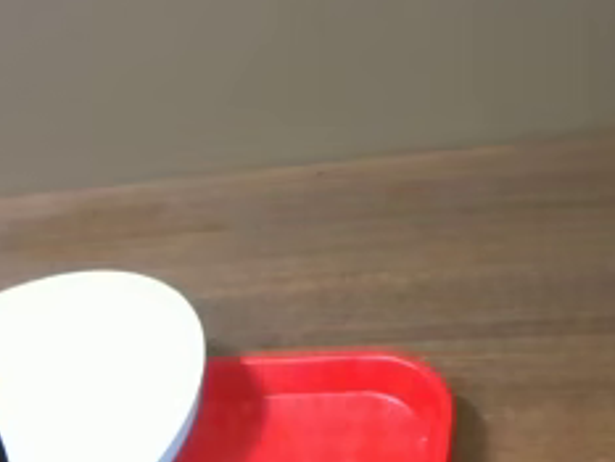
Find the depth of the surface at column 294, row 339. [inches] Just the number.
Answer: 18.1
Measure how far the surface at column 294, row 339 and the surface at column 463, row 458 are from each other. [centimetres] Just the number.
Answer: 13.1
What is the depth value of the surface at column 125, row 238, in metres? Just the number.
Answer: 0.613
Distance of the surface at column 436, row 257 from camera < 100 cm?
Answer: yes
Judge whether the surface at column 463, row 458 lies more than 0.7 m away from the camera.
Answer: no
